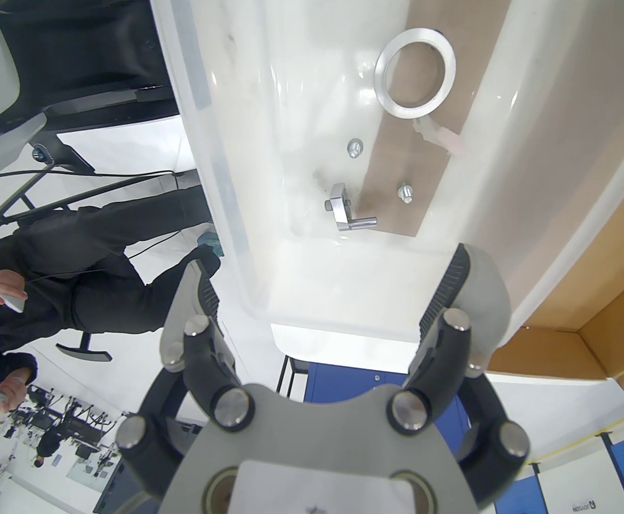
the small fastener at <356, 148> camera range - 18.2 centimetres
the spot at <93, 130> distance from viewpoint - 56.7 centimetres
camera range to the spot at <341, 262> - 26.9 centimetres
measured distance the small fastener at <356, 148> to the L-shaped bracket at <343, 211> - 5.0 centimetres
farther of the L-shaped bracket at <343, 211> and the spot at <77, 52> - The spot at <77, 52>
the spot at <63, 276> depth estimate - 72.7 centimetres
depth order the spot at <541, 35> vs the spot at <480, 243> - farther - The spot at <480, 243>
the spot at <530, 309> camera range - 14.8 centimetres
